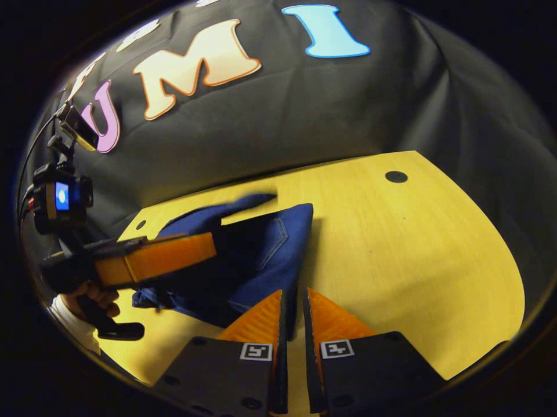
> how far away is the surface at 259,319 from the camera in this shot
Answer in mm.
95 millimeters
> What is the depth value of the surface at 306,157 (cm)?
49.6 centimeters
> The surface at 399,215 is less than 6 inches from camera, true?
No
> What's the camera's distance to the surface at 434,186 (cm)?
30.8 centimeters
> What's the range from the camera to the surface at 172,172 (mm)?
535 millimeters
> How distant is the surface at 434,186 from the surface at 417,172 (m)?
0.069 meters
